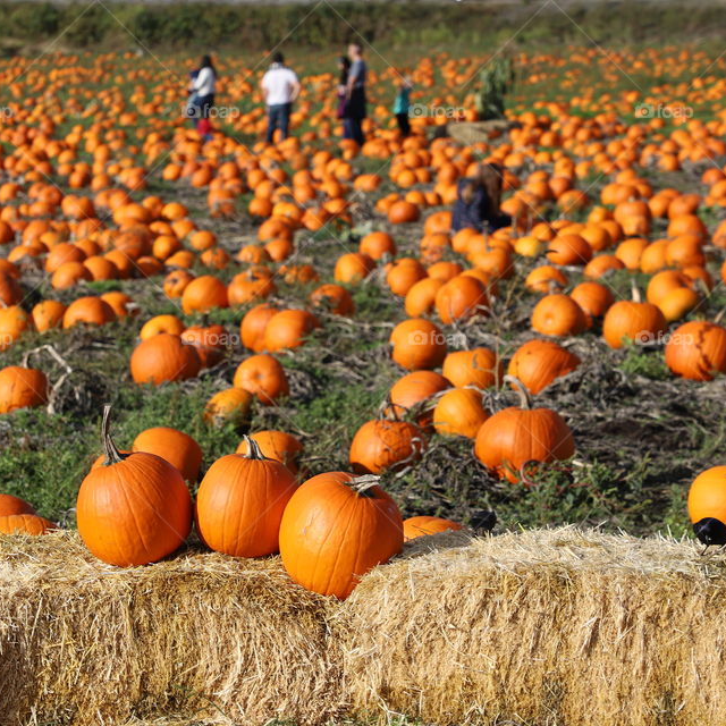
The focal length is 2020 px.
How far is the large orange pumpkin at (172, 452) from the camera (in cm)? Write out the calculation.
Edges: (137, 435), (201, 471)
Actual span ≈ 38.5 cm
Apparent span = √((201 - 137)² + (471 - 435)²) = 73 px
Distance from the camera = focal length × actual span / apparent span = 2020 × 38.5 / 73 = 1065.3 cm
